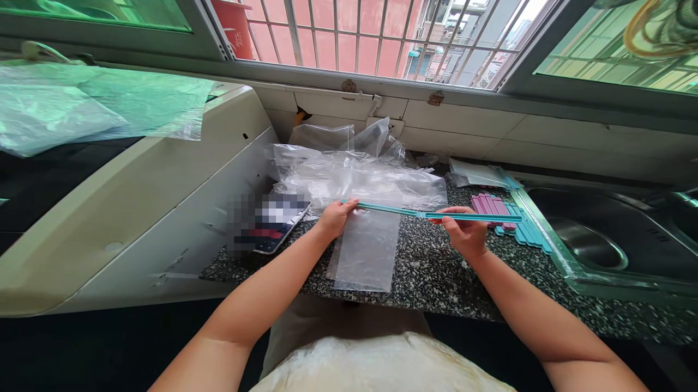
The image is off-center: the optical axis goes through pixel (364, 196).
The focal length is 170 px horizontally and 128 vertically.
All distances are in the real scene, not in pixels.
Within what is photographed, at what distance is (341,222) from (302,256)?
0.094 meters

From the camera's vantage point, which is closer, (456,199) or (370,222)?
(370,222)

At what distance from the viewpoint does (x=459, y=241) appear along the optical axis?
273mm

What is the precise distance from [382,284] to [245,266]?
0.246 m

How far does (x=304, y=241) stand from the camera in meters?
0.281

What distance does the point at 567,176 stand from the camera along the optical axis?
26.80 inches

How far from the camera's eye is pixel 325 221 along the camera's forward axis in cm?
29.4

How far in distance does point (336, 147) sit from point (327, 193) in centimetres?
23.0

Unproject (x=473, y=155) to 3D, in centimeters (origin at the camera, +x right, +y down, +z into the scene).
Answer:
(40.0, -20.1, 63.4)

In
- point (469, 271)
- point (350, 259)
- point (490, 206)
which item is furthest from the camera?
point (490, 206)

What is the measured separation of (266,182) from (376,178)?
34.7cm

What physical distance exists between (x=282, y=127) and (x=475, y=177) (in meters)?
0.664

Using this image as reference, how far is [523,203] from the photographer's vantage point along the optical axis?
1.585 ft

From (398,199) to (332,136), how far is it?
334 millimetres

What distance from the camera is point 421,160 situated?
1.917 ft

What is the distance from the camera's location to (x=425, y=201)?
44.2cm

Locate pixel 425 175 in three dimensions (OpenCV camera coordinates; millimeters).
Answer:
(151, -67, 431)

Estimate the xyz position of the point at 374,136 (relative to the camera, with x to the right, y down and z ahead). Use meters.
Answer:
(0.029, -0.256, 0.550)

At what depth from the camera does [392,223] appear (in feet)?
1.054

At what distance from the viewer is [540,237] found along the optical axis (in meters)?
0.397

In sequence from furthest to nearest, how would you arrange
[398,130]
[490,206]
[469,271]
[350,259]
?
[398,130] → [490,206] → [469,271] → [350,259]

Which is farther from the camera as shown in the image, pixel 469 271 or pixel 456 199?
pixel 456 199

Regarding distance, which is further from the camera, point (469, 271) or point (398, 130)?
point (398, 130)
